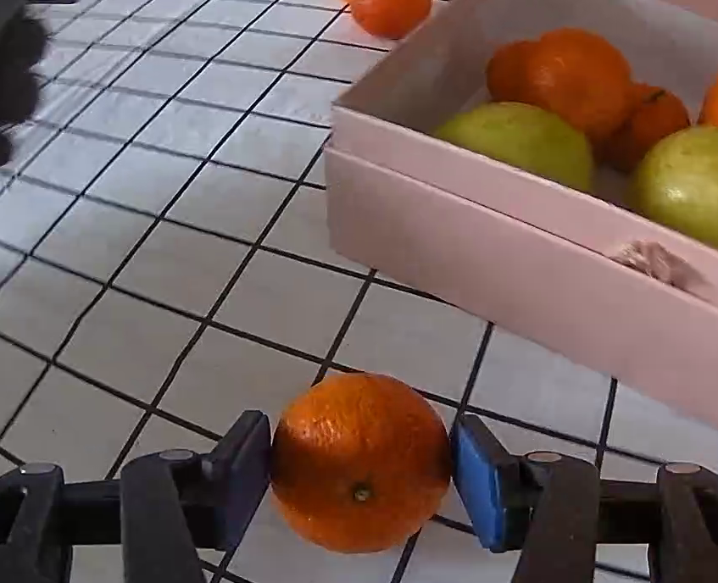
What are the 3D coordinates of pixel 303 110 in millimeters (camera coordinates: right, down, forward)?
(-27, -89, 302)

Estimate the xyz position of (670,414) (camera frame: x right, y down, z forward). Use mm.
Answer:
(106, 42, 194)

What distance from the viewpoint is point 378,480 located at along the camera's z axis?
0.388 ft

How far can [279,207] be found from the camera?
0.854ft

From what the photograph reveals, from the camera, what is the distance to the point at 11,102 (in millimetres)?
209

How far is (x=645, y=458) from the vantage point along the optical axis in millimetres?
185

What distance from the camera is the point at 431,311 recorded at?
0.225 m

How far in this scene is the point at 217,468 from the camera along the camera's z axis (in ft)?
0.323

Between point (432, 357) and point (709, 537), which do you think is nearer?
point (709, 537)

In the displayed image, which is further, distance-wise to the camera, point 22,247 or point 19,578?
point 22,247

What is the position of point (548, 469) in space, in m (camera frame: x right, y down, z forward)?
(0.030, 0.028, 0.093)

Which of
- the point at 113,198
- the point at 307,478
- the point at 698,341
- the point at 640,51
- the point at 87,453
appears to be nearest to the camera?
the point at 307,478

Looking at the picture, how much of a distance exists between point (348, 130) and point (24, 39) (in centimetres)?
13.6

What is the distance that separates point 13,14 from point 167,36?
6.81 inches

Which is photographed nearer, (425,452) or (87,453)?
(425,452)

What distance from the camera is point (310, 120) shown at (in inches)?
11.66

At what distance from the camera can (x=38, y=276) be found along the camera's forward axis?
0.241 m

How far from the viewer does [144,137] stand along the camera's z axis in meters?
0.296

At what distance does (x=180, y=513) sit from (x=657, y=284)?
0.142m

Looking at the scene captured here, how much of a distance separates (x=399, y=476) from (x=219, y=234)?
0.159 metres

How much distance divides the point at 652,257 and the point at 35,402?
0.682 feet

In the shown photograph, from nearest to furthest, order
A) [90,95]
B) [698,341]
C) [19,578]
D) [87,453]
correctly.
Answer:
[19,578], [698,341], [87,453], [90,95]

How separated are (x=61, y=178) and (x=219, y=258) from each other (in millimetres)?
105
